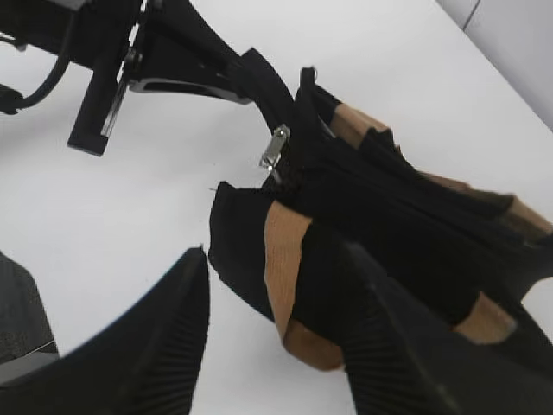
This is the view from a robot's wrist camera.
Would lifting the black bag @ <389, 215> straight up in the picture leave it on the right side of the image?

yes

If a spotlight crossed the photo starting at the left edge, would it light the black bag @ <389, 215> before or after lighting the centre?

after

